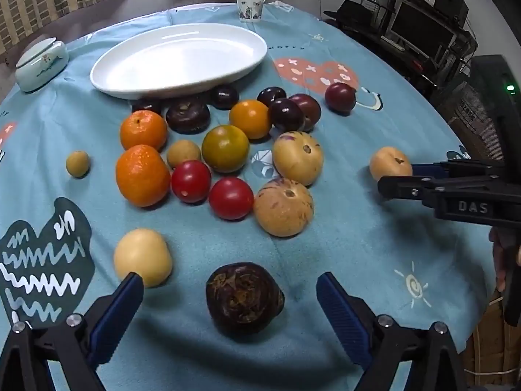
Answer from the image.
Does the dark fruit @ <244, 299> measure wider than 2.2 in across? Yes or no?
No

